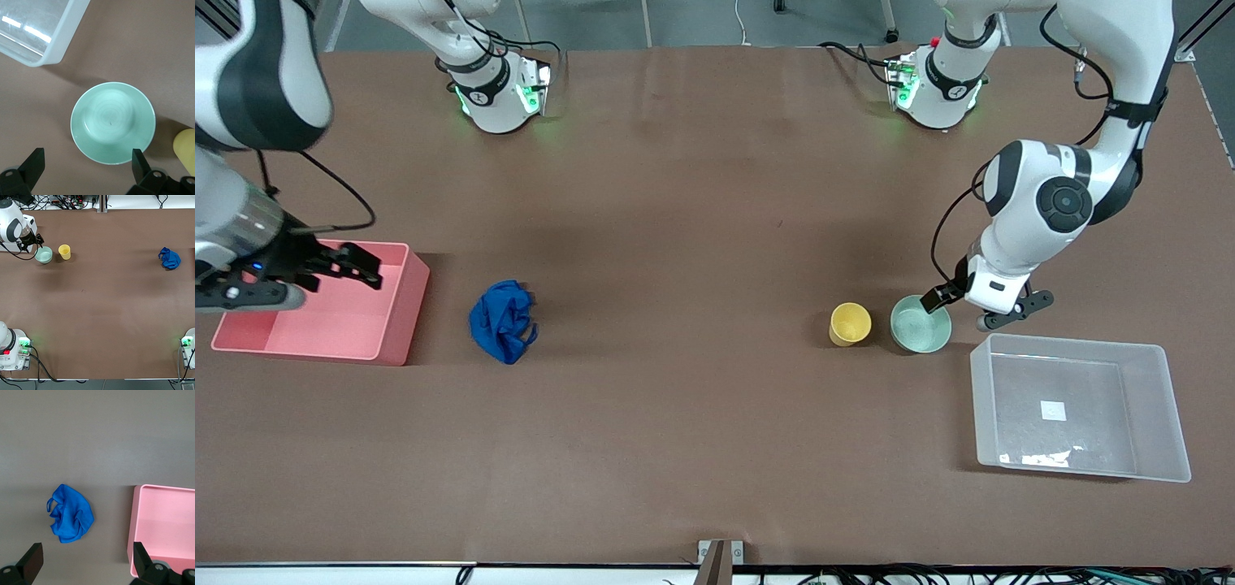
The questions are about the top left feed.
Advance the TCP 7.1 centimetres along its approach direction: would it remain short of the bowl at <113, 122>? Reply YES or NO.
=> YES
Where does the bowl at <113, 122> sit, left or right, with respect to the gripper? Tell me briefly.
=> Horizontally, the bowl at <113, 122> is offset from the gripper to the right.
